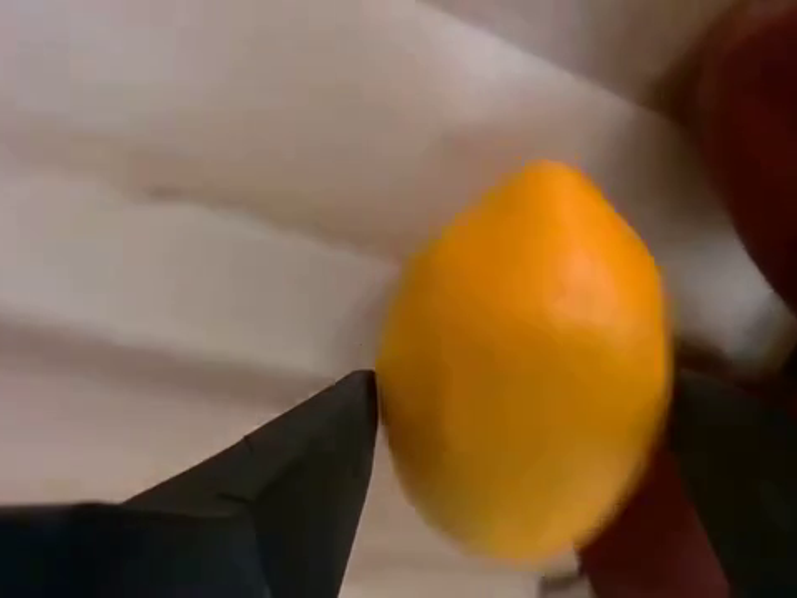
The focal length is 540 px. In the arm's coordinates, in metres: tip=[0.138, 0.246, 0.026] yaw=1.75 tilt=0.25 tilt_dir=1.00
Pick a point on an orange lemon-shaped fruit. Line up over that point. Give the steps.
Orange lemon-shaped fruit: at (522, 357)
Where the gripper would land: (530, 393)
Gap right in the image ≈ -0.005 m
Gap up in the image ≈ 0.016 m
Image right, in the arm's axes = (cos(yaw), sin(yaw)) = (cos(1.75), sin(1.75)) = (-0.178, 0.984)
Image up, in the arm's axes = (-sin(yaw), cos(yaw)) = (-0.984, -0.178)
Move = gap right × image right + gap up × image up = -0.005 × (-0.178, 0.984) + 0.016 × (-0.984, -0.178) = (-0.015, -0.008) m
New position = tip + move = (0.138, 0.246) + (-0.015, -0.008) = (0.123, 0.238) m
Length of the move = √((-0.015)² + (-0.008)²) = 0.017 m
Lined up before moving (within 0.02 m)? 0.017 < 0.02, so yes
